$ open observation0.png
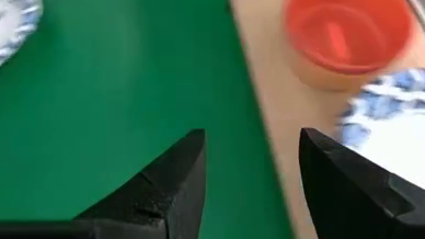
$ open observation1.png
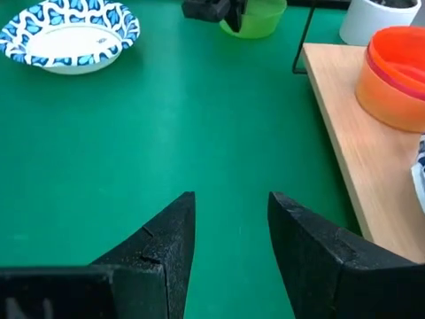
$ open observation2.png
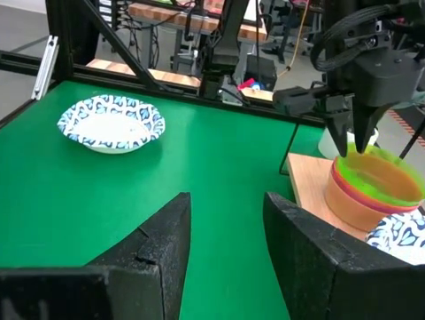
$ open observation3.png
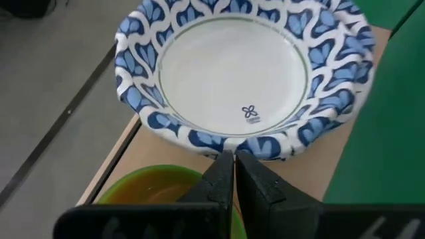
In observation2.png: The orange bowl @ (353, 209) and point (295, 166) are 13 centimetres apart.
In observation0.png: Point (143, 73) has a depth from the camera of 42 centimetres.
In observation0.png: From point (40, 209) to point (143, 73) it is 18 centimetres.
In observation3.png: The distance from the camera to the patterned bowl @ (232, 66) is 20 centimetres.
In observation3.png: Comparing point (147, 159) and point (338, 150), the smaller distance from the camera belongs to point (338, 150).
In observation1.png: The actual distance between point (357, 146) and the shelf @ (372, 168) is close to 3 centimetres.
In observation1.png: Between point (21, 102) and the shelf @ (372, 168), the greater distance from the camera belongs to point (21, 102).
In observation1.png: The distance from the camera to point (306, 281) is 8 centimetres.
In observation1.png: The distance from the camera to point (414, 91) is 27 centimetres.
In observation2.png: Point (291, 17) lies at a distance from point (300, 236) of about 470 centimetres.
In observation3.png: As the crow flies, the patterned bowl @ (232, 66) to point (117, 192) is 14 centimetres.
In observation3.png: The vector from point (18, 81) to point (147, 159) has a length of 192 centimetres.
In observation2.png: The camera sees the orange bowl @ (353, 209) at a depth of 38 centimetres.
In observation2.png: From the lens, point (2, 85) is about 246 centimetres away.
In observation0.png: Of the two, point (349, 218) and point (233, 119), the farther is point (233, 119).
